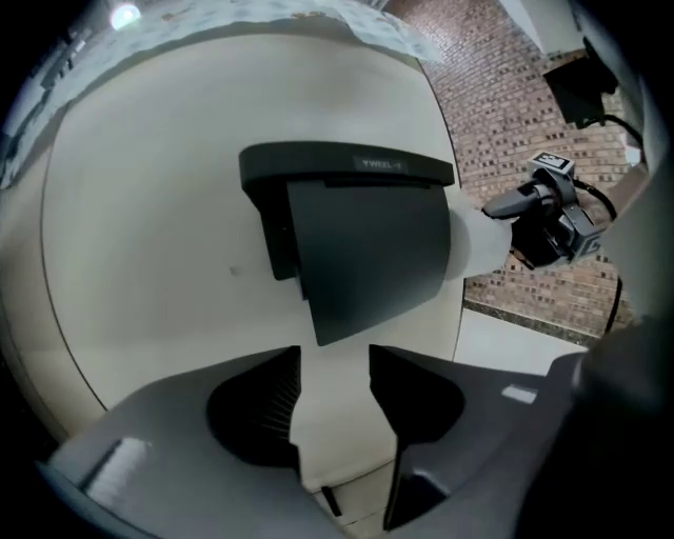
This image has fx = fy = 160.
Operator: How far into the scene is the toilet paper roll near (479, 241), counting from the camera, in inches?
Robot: About 6.1 inches.
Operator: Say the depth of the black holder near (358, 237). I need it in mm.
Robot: Looks like 90 millimetres.
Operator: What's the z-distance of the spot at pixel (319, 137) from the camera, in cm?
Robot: The spot at pixel (319, 137) sits about 17.0 centimetres away.
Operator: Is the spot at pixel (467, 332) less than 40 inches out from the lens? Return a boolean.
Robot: False
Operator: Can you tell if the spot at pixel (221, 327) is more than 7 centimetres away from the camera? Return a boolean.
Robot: True
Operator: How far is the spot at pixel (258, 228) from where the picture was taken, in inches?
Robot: Around 6.4 inches.
